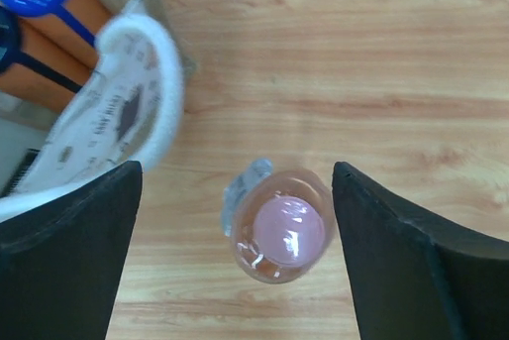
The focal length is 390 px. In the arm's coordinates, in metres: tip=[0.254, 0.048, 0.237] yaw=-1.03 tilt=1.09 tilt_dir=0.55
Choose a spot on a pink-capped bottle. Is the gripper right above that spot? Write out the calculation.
Pink-capped bottle: pixel (291, 223)
Where the gripper would land: (248, 194)
Error right in the picture ≈ 0.023 m
Error up in the picture ≈ -0.020 m
Picture right, in the arm's axes = (cos(yaw), sin(yaw)) = (cos(-1.03), sin(-1.03)) = (0.515, -0.857)
Picture up, in the arm's axes = (-sin(yaw), cos(yaw)) = (0.857, 0.515)
Move = error right * picture right + error up * picture up = 0.023 * (0.515, -0.857) + (-0.020) * (0.857, 0.515) = (-0.005, -0.030) m
Target = tip + move = (0.254, 0.048) + (-0.005, -0.030) = (0.249, 0.018) m
Length of the move = sqrt((-0.005)^2 + (-0.030)^2) = 0.030 m
Lined up (within 0.02 m)? 0.030 >= 0.02, so no
